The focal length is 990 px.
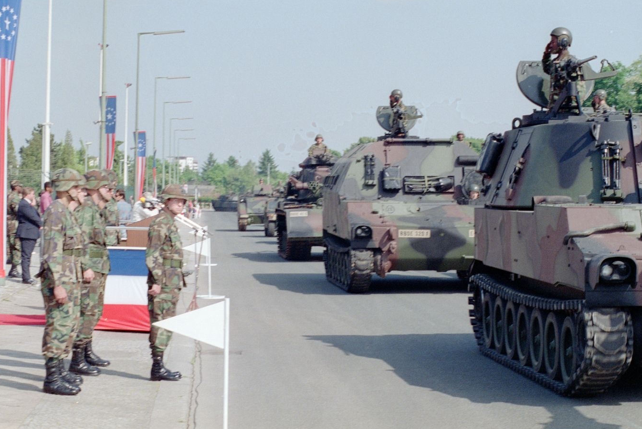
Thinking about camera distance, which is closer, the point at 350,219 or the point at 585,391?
the point at 585,391

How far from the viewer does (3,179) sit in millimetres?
16013

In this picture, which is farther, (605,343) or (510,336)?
(510,336)

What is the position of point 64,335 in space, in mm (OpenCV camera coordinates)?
(-2131, 1006, 8243)

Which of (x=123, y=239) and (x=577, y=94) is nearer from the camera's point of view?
(x=577, y=94)

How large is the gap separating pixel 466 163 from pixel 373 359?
874 cm

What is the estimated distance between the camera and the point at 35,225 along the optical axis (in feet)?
56.8

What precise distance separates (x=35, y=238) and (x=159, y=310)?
29.7 ft

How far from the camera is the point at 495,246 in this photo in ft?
35.7

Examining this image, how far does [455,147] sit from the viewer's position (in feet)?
61.9

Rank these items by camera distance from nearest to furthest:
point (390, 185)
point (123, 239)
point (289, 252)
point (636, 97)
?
point (123, 239)
point (390, 185)
point (289, 252)
point (636, 97)

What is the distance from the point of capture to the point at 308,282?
19.4 metres

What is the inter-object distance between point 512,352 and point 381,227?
6.29m

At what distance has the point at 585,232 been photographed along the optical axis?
27.2 ft

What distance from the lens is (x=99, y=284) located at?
9511 mm

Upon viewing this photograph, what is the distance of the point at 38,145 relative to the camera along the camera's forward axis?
53509 mm

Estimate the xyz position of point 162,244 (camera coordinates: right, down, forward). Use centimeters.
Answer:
(-144, 28, 902)

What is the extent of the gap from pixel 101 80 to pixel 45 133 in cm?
257

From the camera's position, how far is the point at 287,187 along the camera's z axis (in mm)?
26890

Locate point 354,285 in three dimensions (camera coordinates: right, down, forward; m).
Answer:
(0.56, 1.19, 16.59)

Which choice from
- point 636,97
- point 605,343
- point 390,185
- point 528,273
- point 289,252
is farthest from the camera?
point 636,97

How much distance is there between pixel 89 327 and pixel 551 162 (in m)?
4.88

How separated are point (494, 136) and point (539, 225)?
2.70 metres
